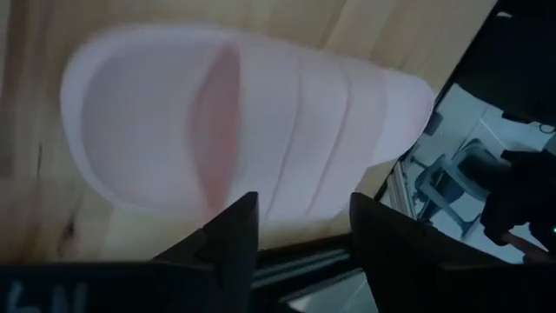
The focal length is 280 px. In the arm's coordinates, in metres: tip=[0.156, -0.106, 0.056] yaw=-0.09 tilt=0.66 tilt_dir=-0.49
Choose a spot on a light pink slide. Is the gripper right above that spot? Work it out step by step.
Light pink slide: pixel (261, 118)
Spot straight below the gripper: (264, 171)
Offset right in the image ≈ 0.001 m
Offset up in the image ≈ 0.026 m
Image right, in the arm's axes = (cos(yaw), sin(yaw)) = (cos(-0.09), sin(-0.09)) = (0.996, -0.090)
Image up, in the arm's axes = (-sin(yaw), cos(yaw)) = (0.090, 0.996)
Move = offset right × image right + offset up × image up = 0.001 × (0.996, -0.090) + 0.026 × (0.090, 0.996) = (0.003, 0.026) m
New position = tip + move = (0.156, -0.106) + (0.003, 0.026) = (0.159, -0.080) m
Length of the move = √(0.003² + 0.026²) = 0.026 m
Lined up (within 0.02 m)? 0.026 ≥ 0.02, so no
